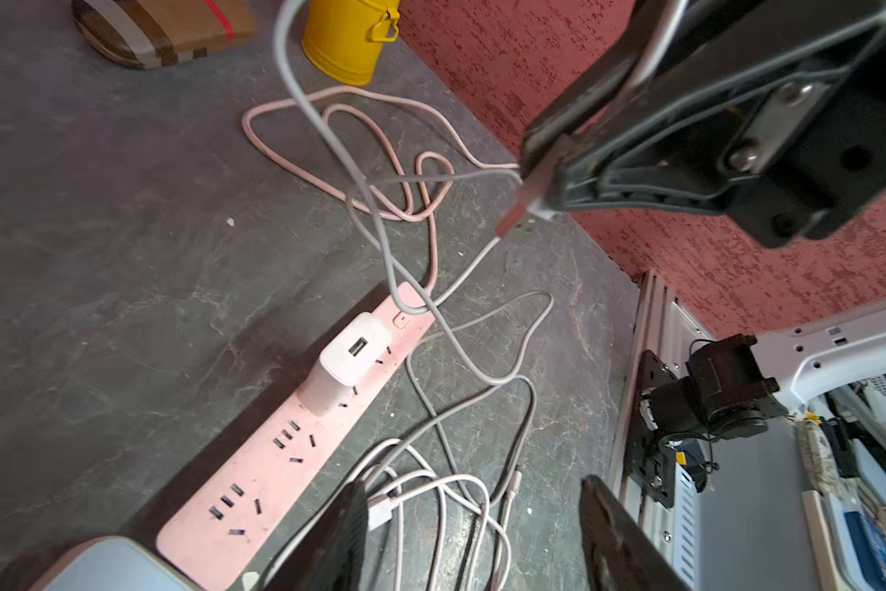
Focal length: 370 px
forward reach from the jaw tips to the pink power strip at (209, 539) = 5.4 centimeters.
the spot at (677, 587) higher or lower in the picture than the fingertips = Lower.
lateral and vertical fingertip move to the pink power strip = Left by 13.6 centimeters, down by 10.9 centimeters.
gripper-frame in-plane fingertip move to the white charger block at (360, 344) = Left by 6.8 centimeters, down by 4.4 centimeters.
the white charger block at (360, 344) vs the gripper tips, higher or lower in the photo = Higher.
